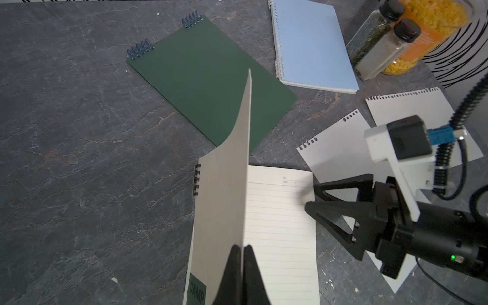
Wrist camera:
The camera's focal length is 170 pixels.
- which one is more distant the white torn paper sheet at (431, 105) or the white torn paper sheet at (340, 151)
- the white torn paper sheet at (431, 105)
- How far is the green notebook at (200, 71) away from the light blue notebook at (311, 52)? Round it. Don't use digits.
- ten inches
